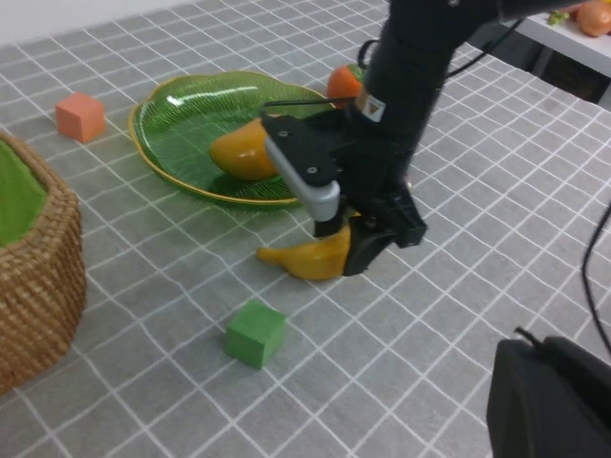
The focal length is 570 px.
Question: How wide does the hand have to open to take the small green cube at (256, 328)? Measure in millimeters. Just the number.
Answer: 46

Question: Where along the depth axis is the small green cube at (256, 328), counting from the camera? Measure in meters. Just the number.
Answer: 0.46

